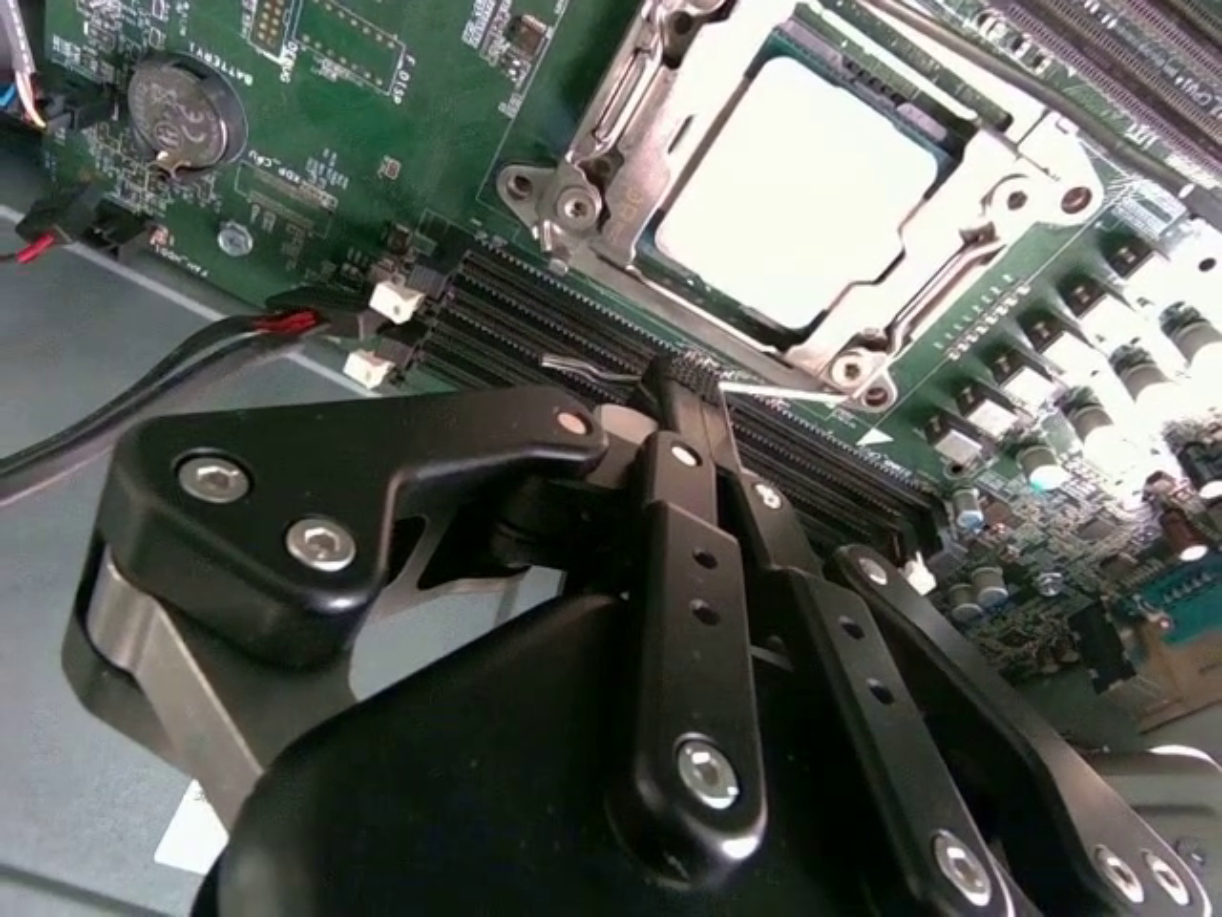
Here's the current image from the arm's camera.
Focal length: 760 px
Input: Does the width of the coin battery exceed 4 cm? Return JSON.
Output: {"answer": false}
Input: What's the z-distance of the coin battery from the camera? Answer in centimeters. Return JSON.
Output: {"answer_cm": 15.0}
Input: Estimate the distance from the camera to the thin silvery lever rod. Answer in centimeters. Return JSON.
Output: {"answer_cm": 17.9}
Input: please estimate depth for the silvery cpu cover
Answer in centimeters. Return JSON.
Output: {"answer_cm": 14.1}
